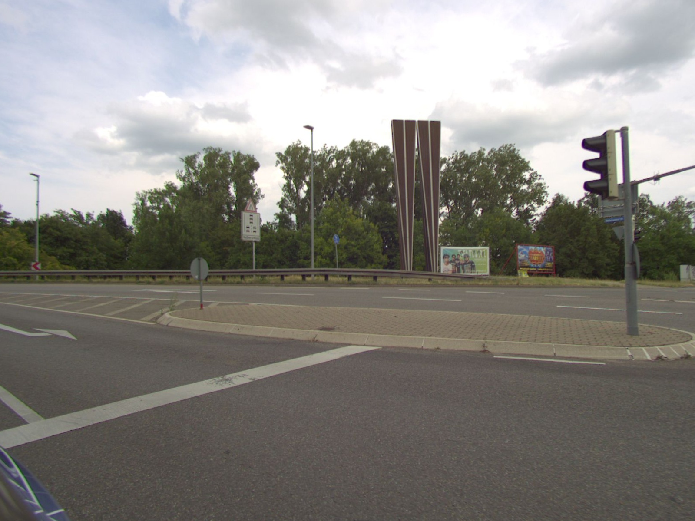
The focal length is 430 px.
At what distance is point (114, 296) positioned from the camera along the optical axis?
717 inches

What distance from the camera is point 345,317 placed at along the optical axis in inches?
374

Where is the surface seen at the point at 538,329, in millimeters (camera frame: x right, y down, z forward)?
(3431, 1200, 7654)

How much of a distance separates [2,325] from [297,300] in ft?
26.3

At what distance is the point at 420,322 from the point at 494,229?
61.3 metres

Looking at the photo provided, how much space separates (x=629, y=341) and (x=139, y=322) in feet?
32.4

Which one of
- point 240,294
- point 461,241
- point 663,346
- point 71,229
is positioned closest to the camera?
point 663,346

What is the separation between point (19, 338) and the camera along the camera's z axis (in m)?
8.51

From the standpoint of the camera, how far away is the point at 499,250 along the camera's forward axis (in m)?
65.2

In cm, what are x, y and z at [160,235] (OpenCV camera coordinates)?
(-2709, -352, 6412)

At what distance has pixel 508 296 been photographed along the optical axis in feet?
51.1

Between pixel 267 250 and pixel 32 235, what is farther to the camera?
pixel 267 250

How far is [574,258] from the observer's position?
66.5m

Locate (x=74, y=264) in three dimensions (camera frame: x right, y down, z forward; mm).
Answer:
(-33576, 436, 54846)

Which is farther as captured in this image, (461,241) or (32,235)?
(461,241)

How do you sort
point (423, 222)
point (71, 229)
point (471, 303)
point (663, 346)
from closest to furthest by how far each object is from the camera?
1. point (663, 346)
2. point (471, 303)
3. point (423, 222)
4. point (71, 229)

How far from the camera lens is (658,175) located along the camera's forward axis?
20545mm

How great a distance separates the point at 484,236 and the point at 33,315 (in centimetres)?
6223

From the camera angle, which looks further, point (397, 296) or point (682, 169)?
point (682, 169)

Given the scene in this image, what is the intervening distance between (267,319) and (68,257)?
2180 inches

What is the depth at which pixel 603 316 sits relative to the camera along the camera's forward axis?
33.7ft

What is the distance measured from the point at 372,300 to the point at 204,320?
6610 mm

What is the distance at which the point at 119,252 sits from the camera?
70.2 m
